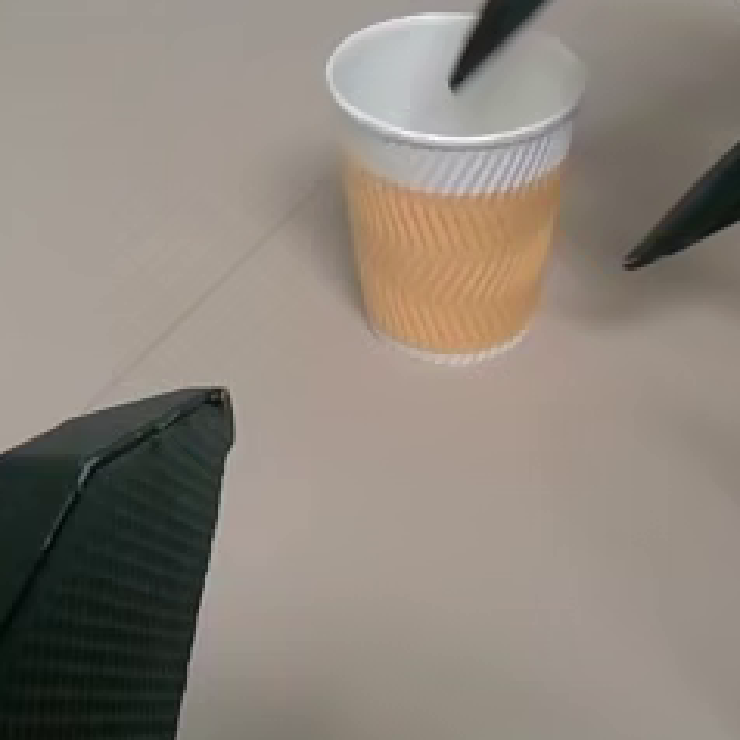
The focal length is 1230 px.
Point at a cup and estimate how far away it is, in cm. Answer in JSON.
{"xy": [452, 172], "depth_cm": 32.1}
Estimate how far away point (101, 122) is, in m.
0.458
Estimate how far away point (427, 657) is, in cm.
28.1
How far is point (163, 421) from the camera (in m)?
0.091
